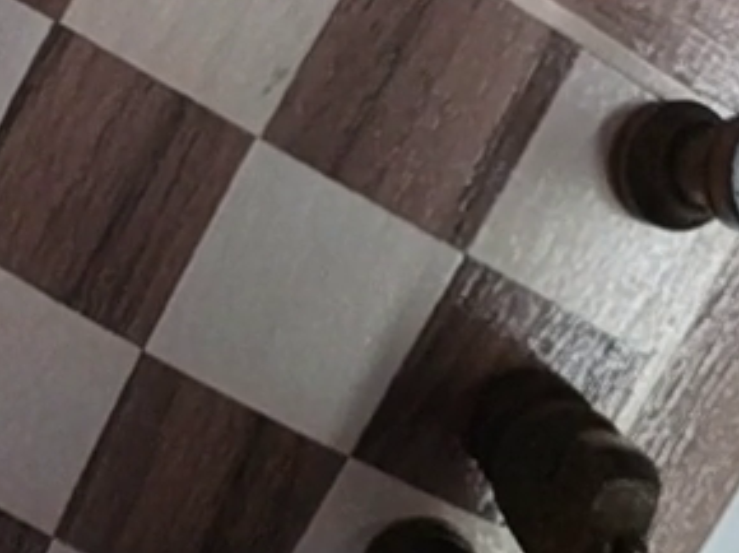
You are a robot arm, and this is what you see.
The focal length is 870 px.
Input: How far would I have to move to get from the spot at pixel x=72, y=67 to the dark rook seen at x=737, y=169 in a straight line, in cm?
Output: 7.8
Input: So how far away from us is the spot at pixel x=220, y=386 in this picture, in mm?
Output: 109
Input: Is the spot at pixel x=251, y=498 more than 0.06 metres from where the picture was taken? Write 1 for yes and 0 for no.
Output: 1
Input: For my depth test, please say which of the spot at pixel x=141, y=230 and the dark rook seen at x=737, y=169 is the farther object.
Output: spot at pixel x=141, y=230
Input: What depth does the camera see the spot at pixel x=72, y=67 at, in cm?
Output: 10.1
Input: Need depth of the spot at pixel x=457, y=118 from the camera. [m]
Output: 0.106
